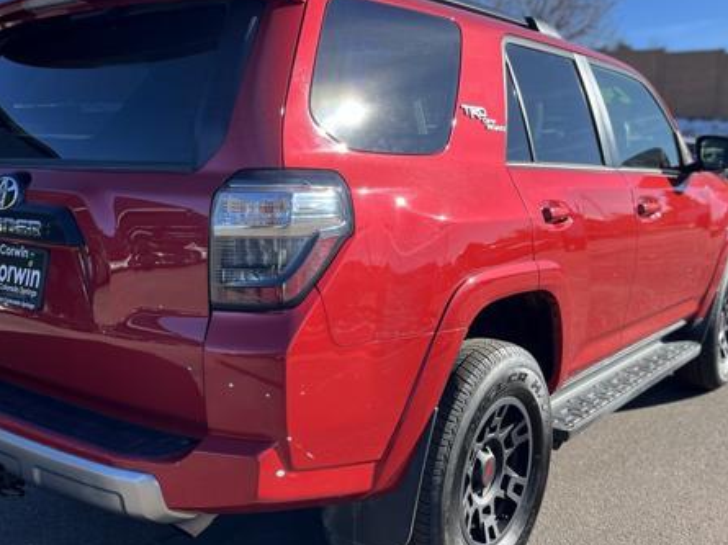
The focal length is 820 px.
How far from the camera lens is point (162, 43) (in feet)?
8.27

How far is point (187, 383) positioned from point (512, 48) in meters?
1.99

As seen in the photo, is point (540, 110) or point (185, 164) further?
point (540, 110)

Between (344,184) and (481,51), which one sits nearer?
(344,184)

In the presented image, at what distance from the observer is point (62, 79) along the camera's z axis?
9.04 ft

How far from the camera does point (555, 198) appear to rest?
10.8ft

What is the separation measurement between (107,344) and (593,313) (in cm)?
222

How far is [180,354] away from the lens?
2195mm

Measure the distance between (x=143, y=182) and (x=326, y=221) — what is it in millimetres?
535

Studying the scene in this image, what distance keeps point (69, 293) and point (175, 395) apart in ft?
1.56

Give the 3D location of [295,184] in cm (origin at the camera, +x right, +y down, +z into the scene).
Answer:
(-18, -24, 217)

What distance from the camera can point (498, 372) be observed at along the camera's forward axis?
2.79m

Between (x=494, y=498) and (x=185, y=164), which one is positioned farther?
(x=494, y=498)

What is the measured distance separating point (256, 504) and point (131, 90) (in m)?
1.33

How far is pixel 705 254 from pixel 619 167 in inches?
49.9

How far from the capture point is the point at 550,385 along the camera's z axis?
138 inches

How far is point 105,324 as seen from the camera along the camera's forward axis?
7.64 ft

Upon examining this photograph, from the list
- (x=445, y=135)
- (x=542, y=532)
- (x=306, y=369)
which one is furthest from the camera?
(x=542, y=532)

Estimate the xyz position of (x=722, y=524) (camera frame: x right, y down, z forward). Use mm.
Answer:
(1554, 1097, 3627)

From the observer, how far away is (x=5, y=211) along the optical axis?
2.51 m

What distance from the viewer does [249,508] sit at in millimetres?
2195

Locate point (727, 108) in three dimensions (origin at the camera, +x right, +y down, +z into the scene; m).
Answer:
(15.29, -6.89, 35.65)

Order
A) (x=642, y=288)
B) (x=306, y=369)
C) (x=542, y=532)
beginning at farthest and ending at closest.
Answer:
(x=642, y=288) > (x=542, y=532) > (x=306, y=369)
